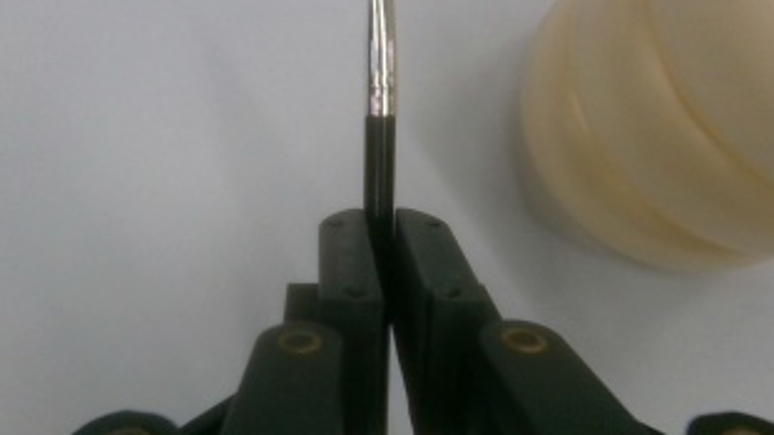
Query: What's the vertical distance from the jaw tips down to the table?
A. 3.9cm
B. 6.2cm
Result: B. 6.2cm
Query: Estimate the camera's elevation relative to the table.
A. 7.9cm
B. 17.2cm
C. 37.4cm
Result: B. 17.2cm
